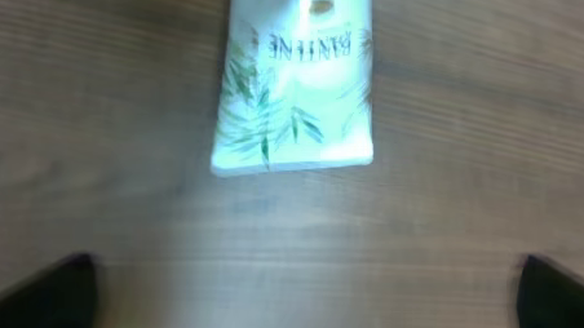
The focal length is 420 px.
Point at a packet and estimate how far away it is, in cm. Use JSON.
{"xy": [295, 102], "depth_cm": 16.6}
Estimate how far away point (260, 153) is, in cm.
17.7
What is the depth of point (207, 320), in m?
0.274
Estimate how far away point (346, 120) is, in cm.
17.4
